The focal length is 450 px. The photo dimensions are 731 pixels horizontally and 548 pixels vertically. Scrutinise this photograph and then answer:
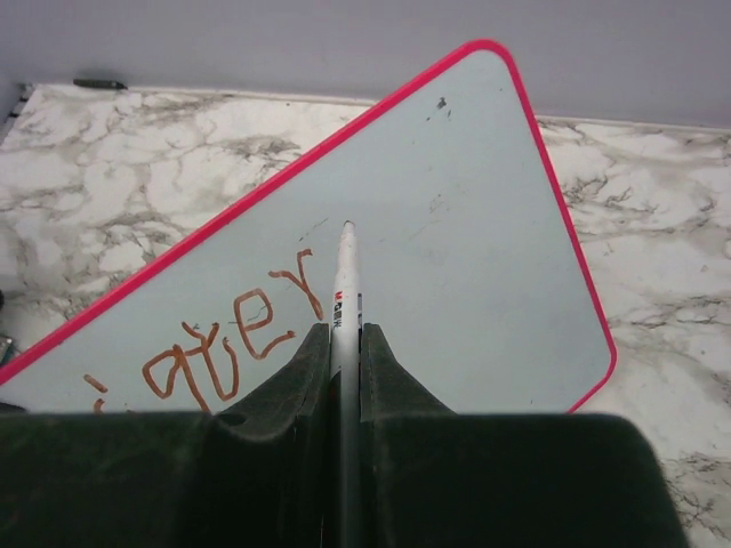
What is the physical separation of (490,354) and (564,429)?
0.986ft

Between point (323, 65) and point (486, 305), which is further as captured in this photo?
point (323, 65)

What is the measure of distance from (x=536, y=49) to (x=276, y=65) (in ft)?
0.997

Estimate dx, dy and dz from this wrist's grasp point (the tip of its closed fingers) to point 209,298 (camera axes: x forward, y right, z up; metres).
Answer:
(0.085, -0.077, 0.008)

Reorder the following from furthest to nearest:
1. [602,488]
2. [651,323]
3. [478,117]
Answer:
1. [651,323]
2. [478,117]
3. [602,488]

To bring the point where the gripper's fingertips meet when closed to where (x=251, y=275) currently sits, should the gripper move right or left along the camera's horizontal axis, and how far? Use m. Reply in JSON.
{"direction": "left", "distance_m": 0.056}

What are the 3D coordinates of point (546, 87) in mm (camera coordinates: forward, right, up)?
(500, 200, 213)

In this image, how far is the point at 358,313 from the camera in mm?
146

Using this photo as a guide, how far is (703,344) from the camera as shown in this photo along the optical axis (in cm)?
40.4

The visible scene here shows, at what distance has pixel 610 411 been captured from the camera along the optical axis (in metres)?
0.393

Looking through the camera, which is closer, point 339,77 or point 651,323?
point 651,323

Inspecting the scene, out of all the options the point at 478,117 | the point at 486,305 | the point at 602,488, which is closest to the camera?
the point at 602,488

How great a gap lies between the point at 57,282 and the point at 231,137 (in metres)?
0.268

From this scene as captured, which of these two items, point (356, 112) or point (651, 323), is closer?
point (651, 323)

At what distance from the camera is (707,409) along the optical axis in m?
0.383

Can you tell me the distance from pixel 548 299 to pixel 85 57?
0.676 meters

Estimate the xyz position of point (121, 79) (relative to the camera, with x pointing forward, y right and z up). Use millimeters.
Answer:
(635, -353, 283)

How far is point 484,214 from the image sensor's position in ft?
0.932

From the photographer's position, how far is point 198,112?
0.595m

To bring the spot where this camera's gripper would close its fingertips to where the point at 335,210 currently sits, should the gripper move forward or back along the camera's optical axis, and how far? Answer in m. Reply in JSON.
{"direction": "forward", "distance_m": 0.097}

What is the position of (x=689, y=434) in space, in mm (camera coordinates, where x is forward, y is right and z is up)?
(378, 274, -135)

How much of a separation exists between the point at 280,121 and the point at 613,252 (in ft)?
1.368

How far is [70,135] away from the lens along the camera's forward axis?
1.999 feet

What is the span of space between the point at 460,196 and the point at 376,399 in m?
0.209

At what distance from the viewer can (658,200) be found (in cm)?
46.4

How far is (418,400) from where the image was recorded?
0.279ft

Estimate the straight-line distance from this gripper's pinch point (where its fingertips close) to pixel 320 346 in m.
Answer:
0.031
